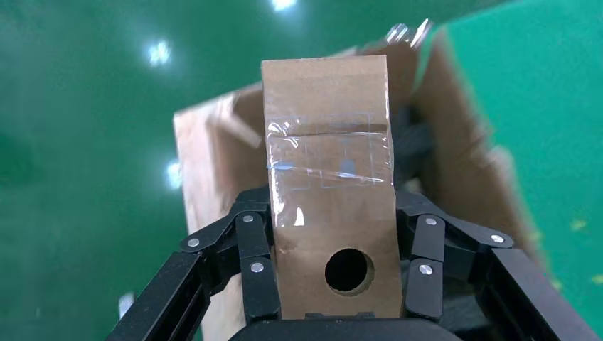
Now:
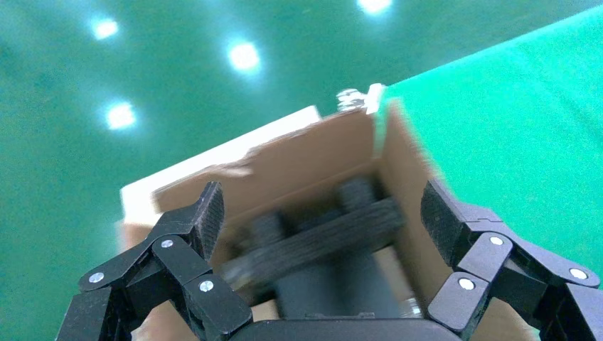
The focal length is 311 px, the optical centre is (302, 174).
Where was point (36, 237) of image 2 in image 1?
[114, 158]
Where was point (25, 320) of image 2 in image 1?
[111, 221]
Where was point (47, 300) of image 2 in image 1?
[126, 208]
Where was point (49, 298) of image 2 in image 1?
[127, 206]
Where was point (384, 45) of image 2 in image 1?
out of view
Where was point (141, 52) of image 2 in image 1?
out of view
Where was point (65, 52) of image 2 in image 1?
out of view
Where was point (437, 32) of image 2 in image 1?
out of view
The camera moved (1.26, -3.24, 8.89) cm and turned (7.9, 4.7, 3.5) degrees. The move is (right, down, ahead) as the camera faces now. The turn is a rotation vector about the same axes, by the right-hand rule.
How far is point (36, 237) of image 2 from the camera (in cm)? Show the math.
Same point in image 1: (114, 158)
Lens distortion: small
With the camera's turn undone = (114, 158) rotated by (-7.9, -4.7, -3.5) degrees = (77, 214)
Parallax in x = 77 − 36 = 41 px
Pixels from centre = 77 − 302 = -225 px
Depth = (focal length × move right − pixels from centre × move ahead) ÷ parallax = (311 × 1.26 − (-225) × 8.89) ÷ 41 = (391.86 − (-2000.25)) ÷ 41 = 2392.11 ÷ 41 = 58.3 cm
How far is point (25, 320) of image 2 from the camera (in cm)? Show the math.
Same point in image 1: (111, 221)
Lens distortion: small
With the camera's turn undone = (111, 221) rotated by (-7.9, -4.7, -3.5) degrees = (71, 284)
Parallax in x = 71 − 25 = 46 px
Pixels from centre = 71 − 302 = -231 px
Depth = (focal length × move right − pixels from centre × move ahead) ÷ parallax = (311 × 1.26 − (-231) × 8.89) ÷ 46 = (391.86 − (-2053.59)) ÷ 46 = 2445.45 ÷ 46 = 53.2 cm
